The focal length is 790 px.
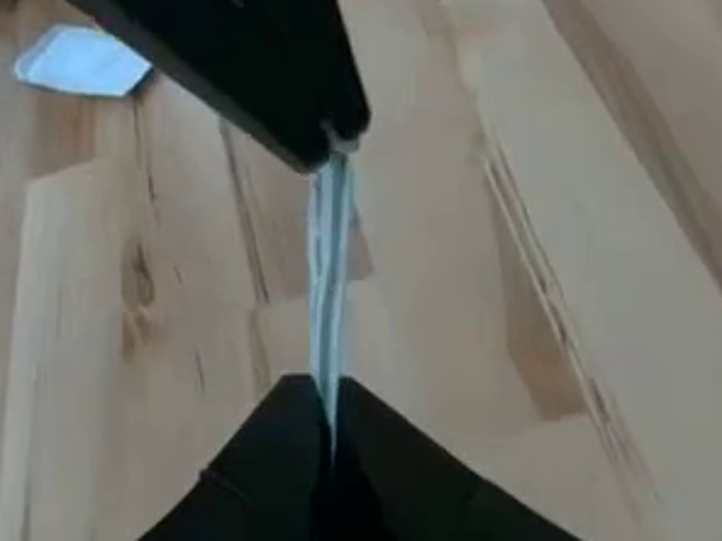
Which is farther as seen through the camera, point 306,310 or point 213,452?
point 306,310

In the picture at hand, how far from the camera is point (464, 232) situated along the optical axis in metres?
0.257

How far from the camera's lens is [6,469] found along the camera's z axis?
0.240 m

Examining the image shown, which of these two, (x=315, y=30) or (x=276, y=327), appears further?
(x=276, y=327)

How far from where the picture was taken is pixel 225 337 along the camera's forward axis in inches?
9.95

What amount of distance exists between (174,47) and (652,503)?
0.164 meters

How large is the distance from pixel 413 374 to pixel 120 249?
0.125 metres

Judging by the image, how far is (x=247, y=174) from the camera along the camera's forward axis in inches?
11.66

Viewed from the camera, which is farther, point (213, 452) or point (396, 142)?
point (396, 142)

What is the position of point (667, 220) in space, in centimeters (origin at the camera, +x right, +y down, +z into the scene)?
(8.8, -1.4, 24.4)

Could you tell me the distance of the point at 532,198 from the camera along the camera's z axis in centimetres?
26.0

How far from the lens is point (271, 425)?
8.8 cm

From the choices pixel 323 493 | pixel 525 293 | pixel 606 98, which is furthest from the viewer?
pixel 606 98

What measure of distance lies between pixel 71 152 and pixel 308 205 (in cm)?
12.1

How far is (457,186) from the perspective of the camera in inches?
10.62

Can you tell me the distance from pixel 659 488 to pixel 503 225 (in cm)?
9.2

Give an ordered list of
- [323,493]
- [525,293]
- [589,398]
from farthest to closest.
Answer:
[525,293]
[589,398]
[323,493]

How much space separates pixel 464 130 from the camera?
0.933 ft

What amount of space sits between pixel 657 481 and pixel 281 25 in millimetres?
159

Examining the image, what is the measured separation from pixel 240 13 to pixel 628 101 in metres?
0.218

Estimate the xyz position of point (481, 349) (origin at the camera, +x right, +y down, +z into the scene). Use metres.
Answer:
(0.033, 0.023, 0.231)

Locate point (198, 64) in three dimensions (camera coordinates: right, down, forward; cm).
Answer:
(-1.8, -2.2, 8.4)

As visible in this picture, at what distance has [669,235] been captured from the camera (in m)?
0.240
